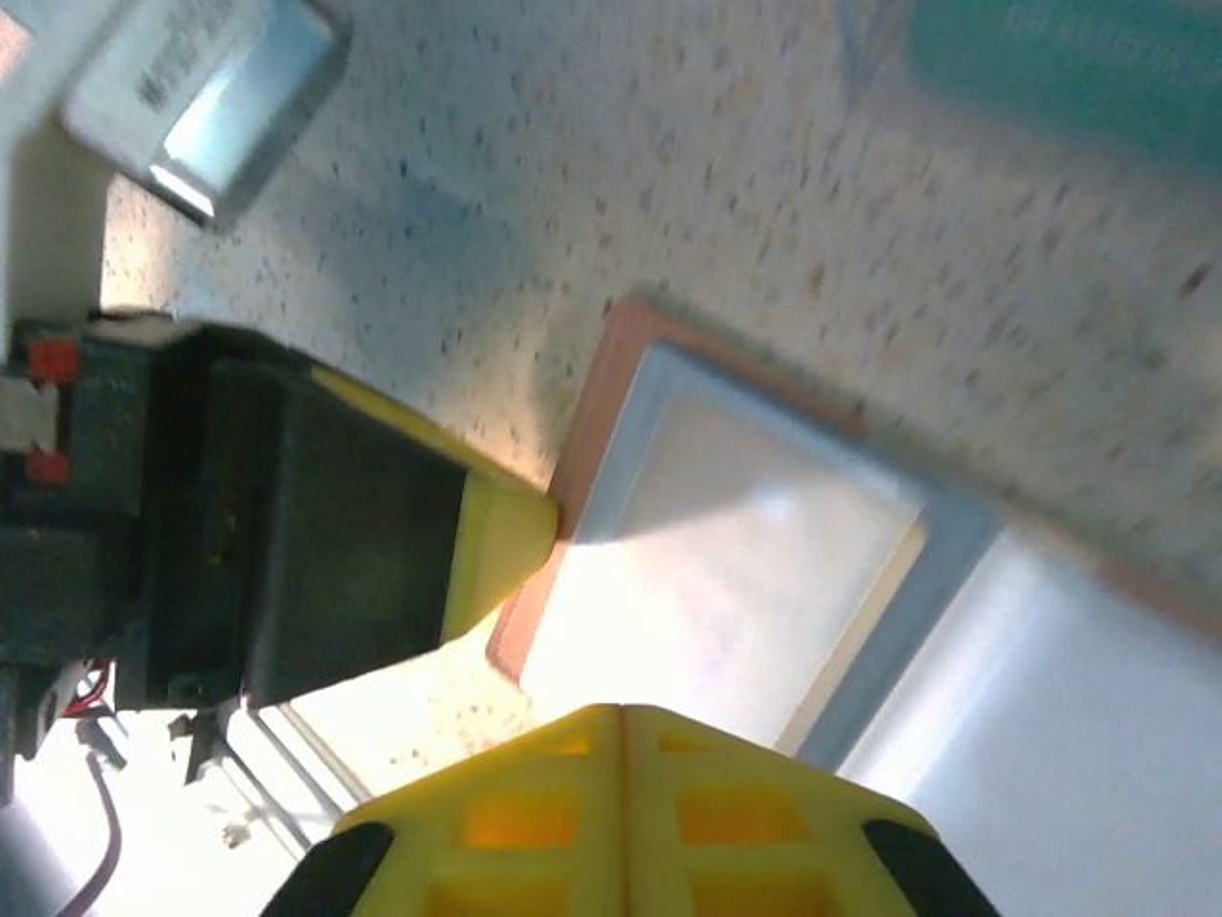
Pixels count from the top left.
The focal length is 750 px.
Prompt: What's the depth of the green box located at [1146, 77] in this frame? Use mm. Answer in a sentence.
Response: The green box located at [1146, 77] is at a depth of 107 mm.

